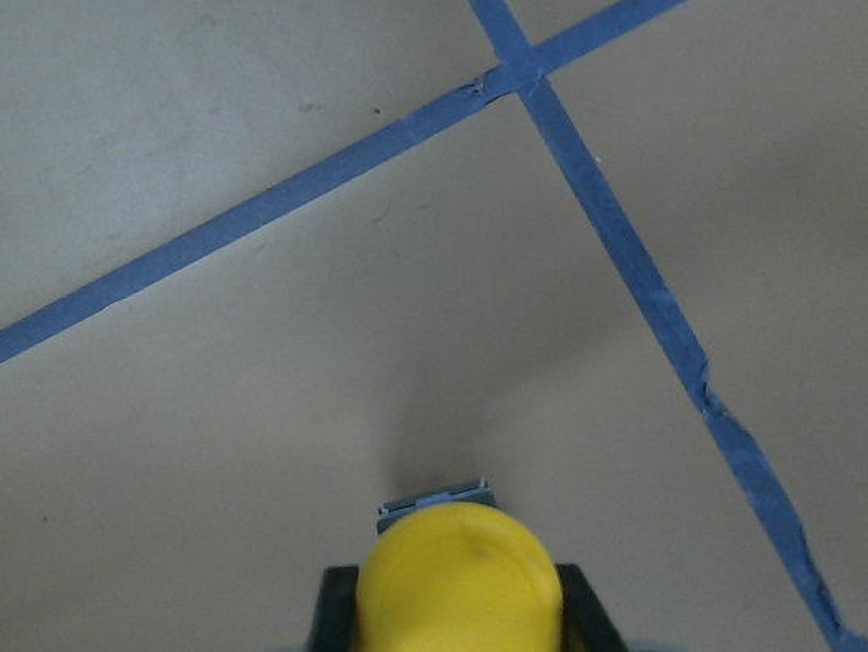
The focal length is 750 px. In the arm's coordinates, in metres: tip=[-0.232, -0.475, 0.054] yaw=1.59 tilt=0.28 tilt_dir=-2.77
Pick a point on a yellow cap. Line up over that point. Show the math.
Yellow cap: pixel (459, 585)
Going straight down, the gripper lands at: (451, 614)
Offset right in the picture ≈ 0.002 m
Offset up in the picture ≈ 0.009 m
Picture right, in the arm's axes = (cos(yaw), sin(yaw)) = (cos(1.59), sin(1.59)) = (-0.019, 1.000)
Picture up, in the arm's axes = (-sin(yaw), cos(yaw)) = (-1.000, -0.019)
Move = offset right * picture right + offset up * picture up = 0.002 * (-0.019, 1.000) + 0.009 * (-1.000, -0.019) = (-0.009, 0.002) m
Target = tip + move = (-0.232, -0.475) + (-0.009, 0.002) = (-0.241, -0.473) m
Length of the move = sqrt((-0.009)^2 + 0.002^2) = 0.009 m
Lined up to begin with (within 0.02 m)? 0.009 < 0.02, so yes
